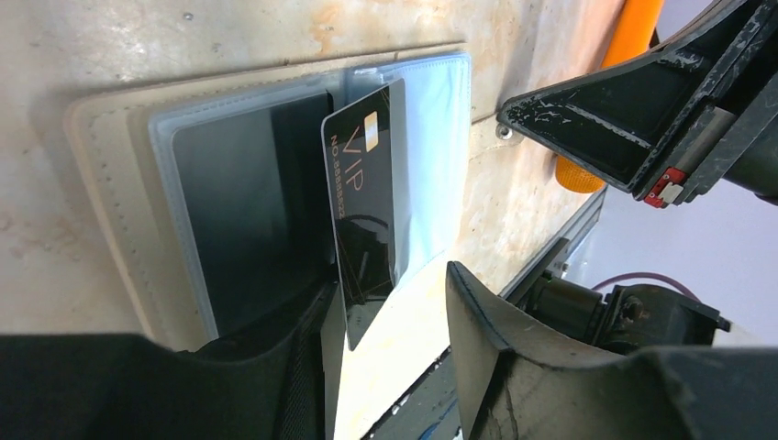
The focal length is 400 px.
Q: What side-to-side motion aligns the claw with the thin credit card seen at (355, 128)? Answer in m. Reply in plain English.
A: The arm's lateral step to align the jaws with the thin credit card seen at (355, 128) is 0.012m to the left.
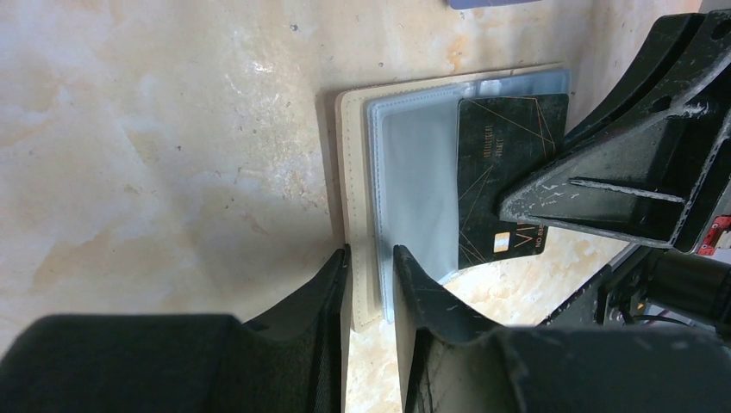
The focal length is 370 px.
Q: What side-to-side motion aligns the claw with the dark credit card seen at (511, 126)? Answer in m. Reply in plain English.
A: The arm's lateral step to align the jaws with the dark credit card seen at (511, 126) is 0.065m to the right.
